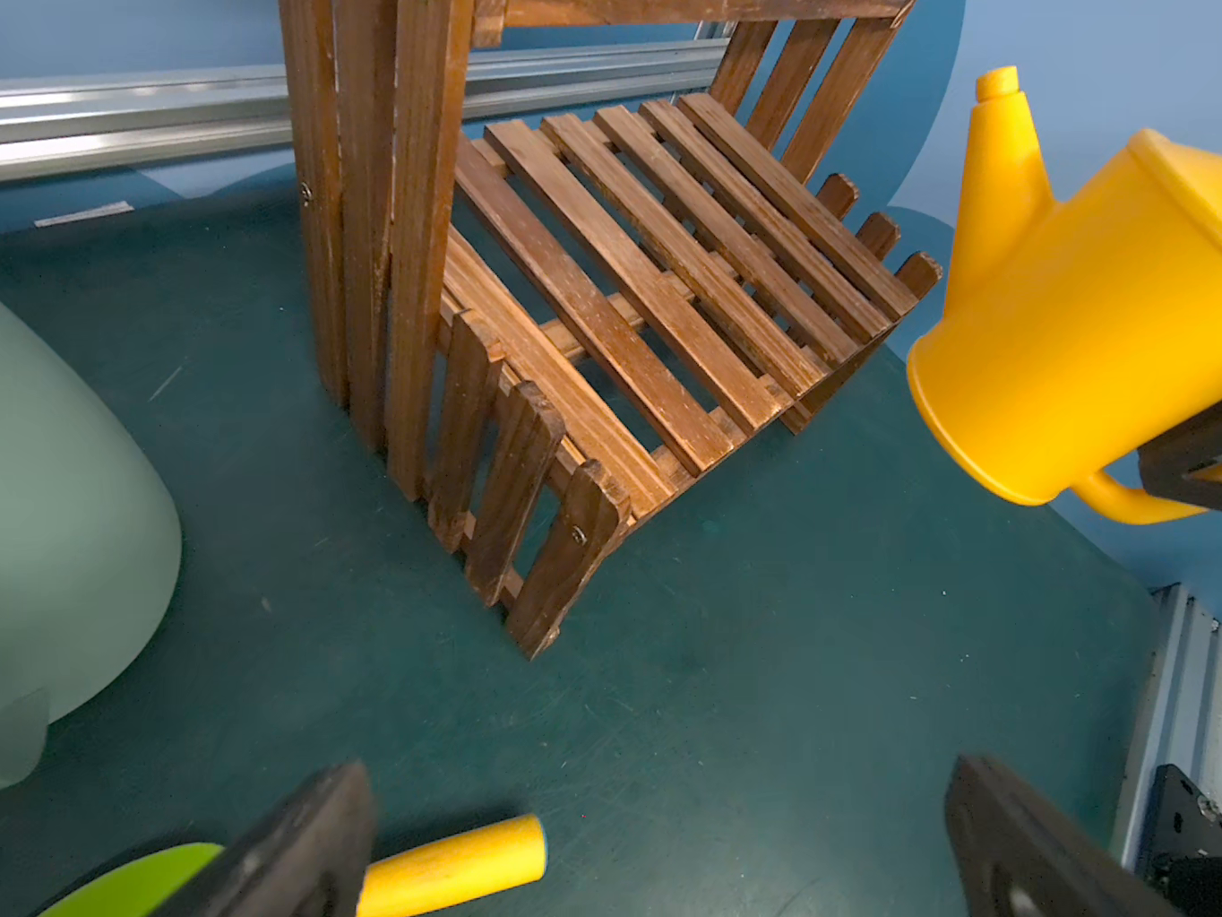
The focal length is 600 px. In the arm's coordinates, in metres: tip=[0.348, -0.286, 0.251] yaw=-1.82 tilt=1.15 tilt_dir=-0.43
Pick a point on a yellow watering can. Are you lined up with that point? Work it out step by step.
Yellow watering can: at (1114, 326)
Where the gripper would land if it went straight down: (471, 839)
Error right in the picture ≈ 0.176 m
Error up in the picture ≈ 0.140 m
Picture right, in the arm's axes = (cos(yaw), sin(yaw)) = (cos(-1.82), sin(-1.82)) = (-0.247, -0.969)
Picture up, in the arm's axes = (-sin(yaw), cos(yaw)) = (0.969, -0.247)
Move = error right * picture right + error up * picture up = 0.176 * (-0.247, -0.969) + 0.140 * (0.969, -0.247) = (0.092, -0.205) m
Target = tip + move = (0.348, -0.286) + (0.092, -0.205) = (0.440, -0.491) m
Length of the move = sqrt(0.092^2 + (-0.205)^2) = 0.225 m
Lined up (within 0.02 m)? 0.225 >= 0.02, so no
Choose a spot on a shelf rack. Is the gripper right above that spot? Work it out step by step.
Shelf rack: at (651, 291)
Where the gripper would land if it went straight down: (471, 839)
Error right in the picture ≈ 0.027 m
Error up in the picture ≈ 0.191 m
Picture right, in the arm's axes = (cos(yaw), sin(yaw)) = (cos(-1.82), sin(-1.82)) = (-0.247, -0.969)
Picture up, in the arm's axes = (-sin(yaw), cos(yaw)) = (0.969, -0.247)
Move = error right * picture right + error up * picture up = 0.027 * (-0.247, -0.969) + 0.191 * (0.969, -0.247) = (0.178, -0.073) m
Target = tip + move = (0.348, -0.286) + (0.178, -0.073) = (0.526, -0.359) m
Length of the move = sqrt(0.178^2 + (-0.073)^2) = 0.192 m
Lined up (within 0.02 m)? 0.192 >= 0.02, so no
